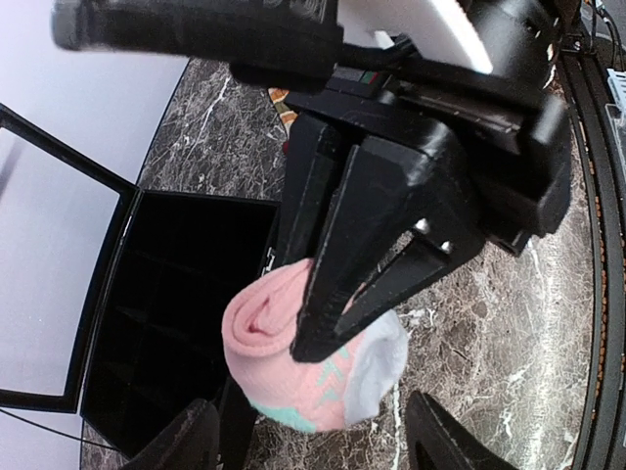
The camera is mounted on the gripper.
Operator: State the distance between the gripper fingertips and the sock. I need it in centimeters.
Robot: 3.5
